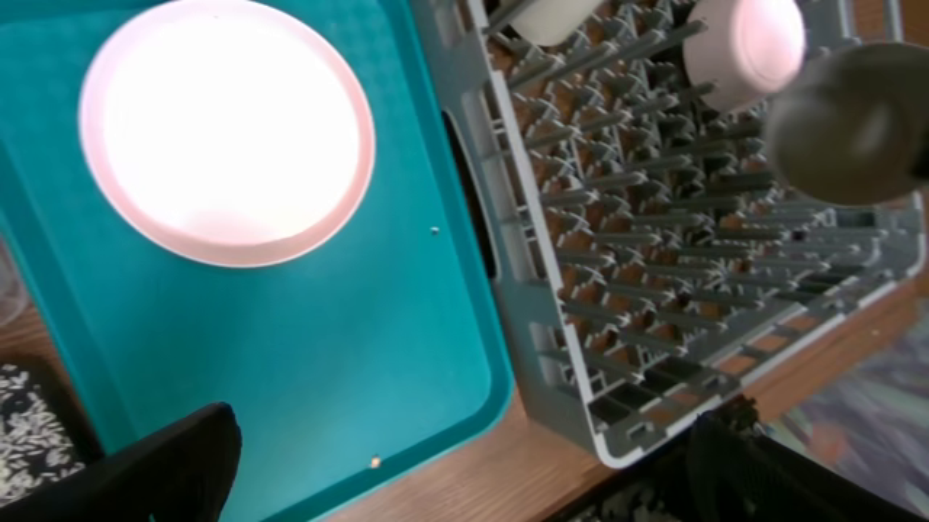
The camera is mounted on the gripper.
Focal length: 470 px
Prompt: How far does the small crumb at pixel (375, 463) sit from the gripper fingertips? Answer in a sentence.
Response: The separation between the fingertips and the small crumb at pixel (375, 463) measures 343 millimeters.

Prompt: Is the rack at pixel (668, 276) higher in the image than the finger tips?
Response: Yes.

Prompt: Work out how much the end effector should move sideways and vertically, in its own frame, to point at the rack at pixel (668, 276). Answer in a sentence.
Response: The in-plane displacement from the gripper axis to the rack at pixel (668, 276) amounts to 205 millimeters right and 150 millimeters down.

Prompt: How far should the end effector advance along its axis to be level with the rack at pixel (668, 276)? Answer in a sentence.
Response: The fingertips would draw even with the rack at pixel (668, 276) after a forward move of 351 millimeters.

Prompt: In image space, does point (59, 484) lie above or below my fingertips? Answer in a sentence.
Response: Point (59, 484) appears below the fingertips in the photo.

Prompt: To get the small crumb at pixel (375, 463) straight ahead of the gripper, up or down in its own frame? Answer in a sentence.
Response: In the gripper frame, pointing straight at the small crumb at pixel (375, 463) requires the gripper to move down.

